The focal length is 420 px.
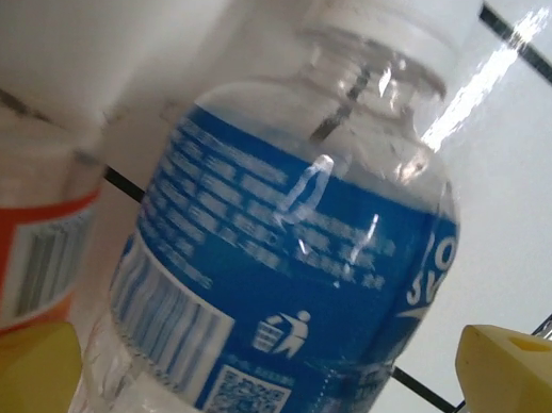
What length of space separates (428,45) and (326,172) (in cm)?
3.0

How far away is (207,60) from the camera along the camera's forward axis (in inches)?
4.48

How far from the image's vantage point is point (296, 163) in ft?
0.20

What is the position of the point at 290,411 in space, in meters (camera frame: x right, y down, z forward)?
(0.002, 0.033, 0.070)

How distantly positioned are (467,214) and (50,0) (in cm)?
13.3

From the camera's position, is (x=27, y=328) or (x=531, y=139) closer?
(x=27, y=328)

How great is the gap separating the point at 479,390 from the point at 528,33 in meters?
0.09

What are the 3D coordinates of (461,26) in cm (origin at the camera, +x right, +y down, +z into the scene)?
(3.2, -3.1, 7.3)

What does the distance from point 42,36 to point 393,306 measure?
0.365 feet

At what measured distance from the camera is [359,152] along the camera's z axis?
0.219ft

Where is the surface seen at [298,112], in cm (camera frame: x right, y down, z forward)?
(0.4, -1.6, 7.0)

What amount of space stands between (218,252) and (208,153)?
0.62 inches

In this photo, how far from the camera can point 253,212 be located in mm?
63

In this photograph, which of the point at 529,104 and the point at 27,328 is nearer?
the point at 27,328

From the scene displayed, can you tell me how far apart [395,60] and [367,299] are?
0.04m

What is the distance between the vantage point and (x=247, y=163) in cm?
6.3

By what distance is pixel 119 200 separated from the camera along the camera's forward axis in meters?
0.12

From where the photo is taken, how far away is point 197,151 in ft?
0.22

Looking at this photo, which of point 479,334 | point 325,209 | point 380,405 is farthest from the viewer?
point 380,405

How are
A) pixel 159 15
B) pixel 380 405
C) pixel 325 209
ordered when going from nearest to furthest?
1. pixel 325 209
2. pixel 159 15
3. pixel 380 405

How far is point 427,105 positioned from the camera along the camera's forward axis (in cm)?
11.9

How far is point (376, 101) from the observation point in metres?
0.08

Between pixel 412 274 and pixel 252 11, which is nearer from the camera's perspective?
pixel 412 274
